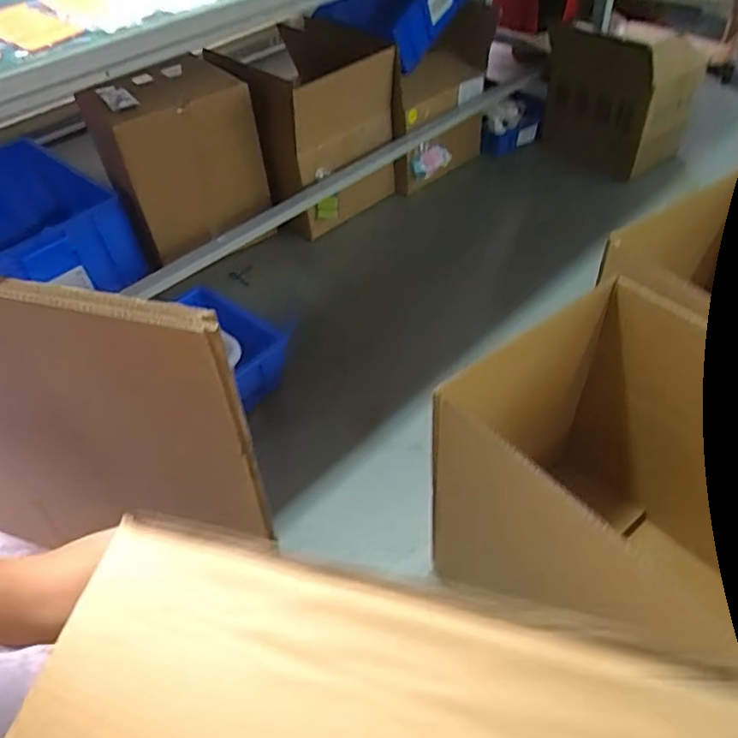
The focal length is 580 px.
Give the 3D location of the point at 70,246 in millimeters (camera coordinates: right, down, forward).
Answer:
(-726, -299, 1408)

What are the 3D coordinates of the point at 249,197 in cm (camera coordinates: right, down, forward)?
(-30.6, -44.0, 148.2)

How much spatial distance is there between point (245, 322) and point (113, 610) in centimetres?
88.0

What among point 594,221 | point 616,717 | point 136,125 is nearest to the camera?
point 616,717

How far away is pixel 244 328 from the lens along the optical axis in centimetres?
110.8

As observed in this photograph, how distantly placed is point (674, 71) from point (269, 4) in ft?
3.97

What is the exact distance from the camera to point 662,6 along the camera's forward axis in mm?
2302

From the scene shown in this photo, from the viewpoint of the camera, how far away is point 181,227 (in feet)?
4.86

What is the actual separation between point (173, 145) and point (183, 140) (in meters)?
0.03

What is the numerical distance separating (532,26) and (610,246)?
179.9cm

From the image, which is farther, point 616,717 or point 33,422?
point 33,422

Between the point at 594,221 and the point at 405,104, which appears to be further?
the point at 594,221

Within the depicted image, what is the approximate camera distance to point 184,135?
138.4cm

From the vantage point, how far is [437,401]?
0.63 m

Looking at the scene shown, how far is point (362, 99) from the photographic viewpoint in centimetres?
144.7

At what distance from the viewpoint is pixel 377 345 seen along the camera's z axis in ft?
5.69

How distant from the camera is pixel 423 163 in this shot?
5.229 ft

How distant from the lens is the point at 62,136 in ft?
5.06

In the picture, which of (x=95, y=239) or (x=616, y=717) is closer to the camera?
(x=616, y=717)

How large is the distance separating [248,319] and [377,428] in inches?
13.05

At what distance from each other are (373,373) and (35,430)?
3.470 feet

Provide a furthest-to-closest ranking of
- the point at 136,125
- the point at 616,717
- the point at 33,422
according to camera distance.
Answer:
1. the point at 136,125
2. the point at 33,422
3. the point at 616,717

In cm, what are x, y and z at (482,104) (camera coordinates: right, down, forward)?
(33.5, -78.0, 171.0)
